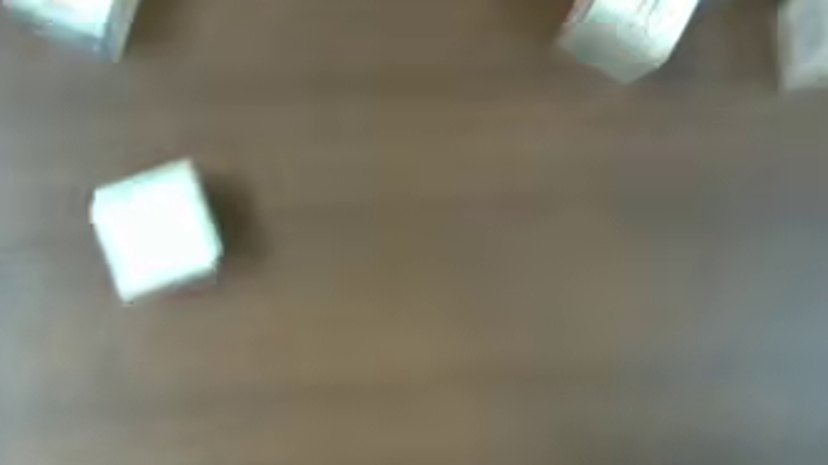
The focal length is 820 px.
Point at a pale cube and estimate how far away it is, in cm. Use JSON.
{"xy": [149, 212], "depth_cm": 24.8}
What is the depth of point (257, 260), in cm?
28.2
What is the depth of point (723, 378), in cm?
30.8
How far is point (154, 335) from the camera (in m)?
0.279
